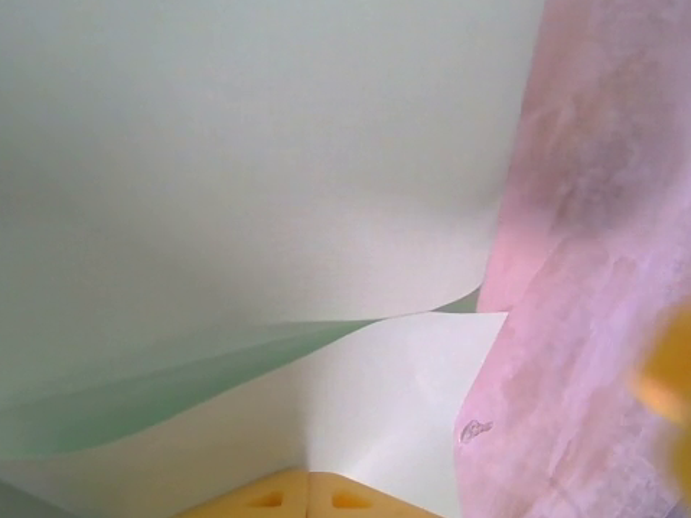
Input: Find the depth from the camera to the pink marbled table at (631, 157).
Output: about 144 millimeters
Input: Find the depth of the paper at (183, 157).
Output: about 59 millimeters
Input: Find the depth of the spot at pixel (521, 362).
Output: about 138 millimeters
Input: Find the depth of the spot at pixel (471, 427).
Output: about 131 millimeters
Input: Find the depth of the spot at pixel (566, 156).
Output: about 119 millimeters
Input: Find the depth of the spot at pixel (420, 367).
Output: about 106 millimeters
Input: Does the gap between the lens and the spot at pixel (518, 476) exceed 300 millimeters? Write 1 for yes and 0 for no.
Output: 0
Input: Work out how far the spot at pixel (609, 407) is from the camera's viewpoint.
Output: about 206 millimeters
